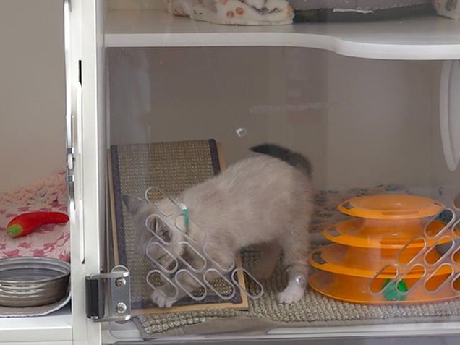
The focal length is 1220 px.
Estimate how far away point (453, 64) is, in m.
1.752
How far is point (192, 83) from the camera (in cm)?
175.2
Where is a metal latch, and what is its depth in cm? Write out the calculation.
Location: (108, 295)
Endpoints: (102, 321), (116, 266)
Span in the image = sqrt((116 - 102)**2 + (321 - 266)**2) = 57 px
Actual span ~ 8.0 cm
Depth = focal length * actual span / span in the image = 1220 * 8.0 / 57 = 171.2 cm
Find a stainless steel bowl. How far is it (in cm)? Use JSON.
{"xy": [24, 280], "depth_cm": 180.7}
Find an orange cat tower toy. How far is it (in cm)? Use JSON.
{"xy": [397, 252], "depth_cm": 178.5}
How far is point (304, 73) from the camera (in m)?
1.772
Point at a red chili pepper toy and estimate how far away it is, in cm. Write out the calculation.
Location: (33, 222)
Endpoints: (6, 228), (65, 214)
Span in the image = sqrt((65 - 6)**2 + (228 - 214)**2) = 61 px
Actual span ~ 10.4 cm
Depth = focal length * actual span / span in the image = 1220 * 10.4 / 61 = 208.0 cm
